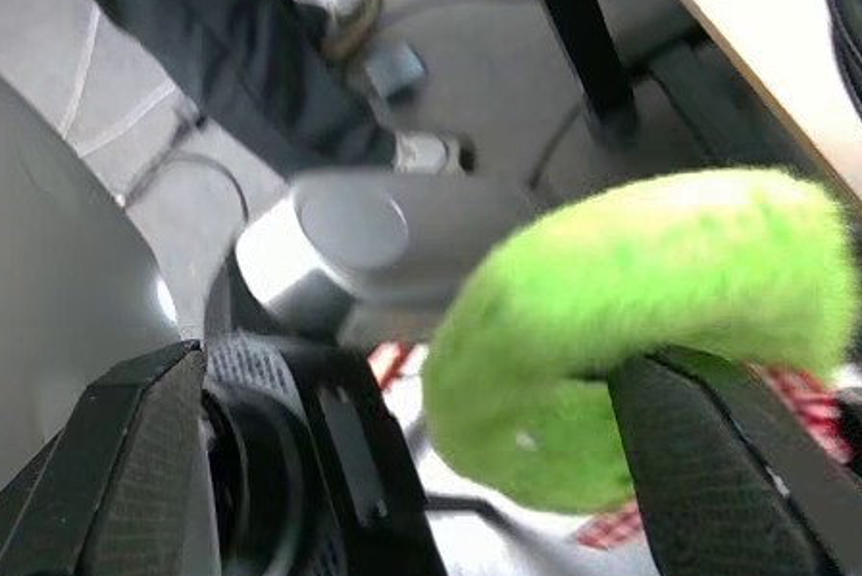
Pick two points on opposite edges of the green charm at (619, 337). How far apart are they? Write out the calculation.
Real size ~ 6.4 cm
Edges: (435, 448), (842, 205)
Size in the image = sqrt((842 - 435)**2 + (448 - 205)**2) = 474 px
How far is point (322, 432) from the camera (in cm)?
28.3
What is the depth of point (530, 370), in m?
0.101
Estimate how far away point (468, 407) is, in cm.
11.0
